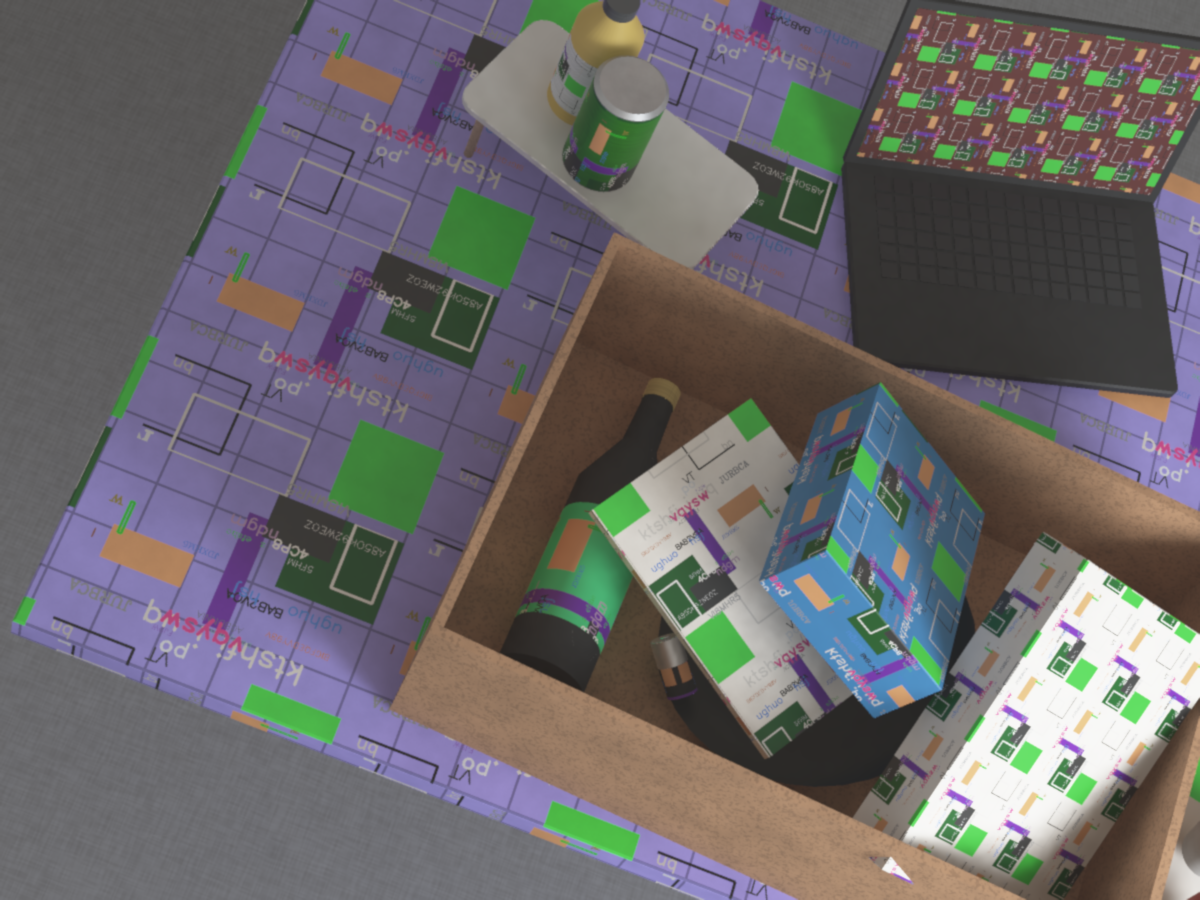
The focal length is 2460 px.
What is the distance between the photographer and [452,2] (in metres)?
2.32

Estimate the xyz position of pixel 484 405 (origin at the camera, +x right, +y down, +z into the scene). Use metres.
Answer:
(-0.100, -0.039, 2.137)

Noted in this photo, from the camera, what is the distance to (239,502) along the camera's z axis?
2.04 meters

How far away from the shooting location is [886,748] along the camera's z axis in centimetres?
200.9

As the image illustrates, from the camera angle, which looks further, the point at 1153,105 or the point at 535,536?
the point at 1153,105

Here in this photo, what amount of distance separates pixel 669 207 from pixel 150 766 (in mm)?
1048

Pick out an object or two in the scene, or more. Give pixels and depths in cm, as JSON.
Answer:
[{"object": "can", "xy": [615, 123], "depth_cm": 207.2}, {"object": "book", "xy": [714, 567], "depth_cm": 197.9}]

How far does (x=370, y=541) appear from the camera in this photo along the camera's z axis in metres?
2.05

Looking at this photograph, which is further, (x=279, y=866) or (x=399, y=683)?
(x=279, y=866)

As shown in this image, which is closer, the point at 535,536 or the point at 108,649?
the point at 108,649

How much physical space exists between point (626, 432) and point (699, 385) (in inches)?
3.92

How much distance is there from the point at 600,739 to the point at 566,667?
91 millimetres

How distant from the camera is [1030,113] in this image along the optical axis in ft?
7.58

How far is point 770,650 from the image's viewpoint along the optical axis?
1.97 meters

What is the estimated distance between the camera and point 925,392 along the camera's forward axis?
2055 mm

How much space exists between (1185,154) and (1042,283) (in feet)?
4.60

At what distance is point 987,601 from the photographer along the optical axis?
85.57 inches

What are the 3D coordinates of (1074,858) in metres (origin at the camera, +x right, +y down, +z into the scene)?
(0.383, 0.330, 1.988)
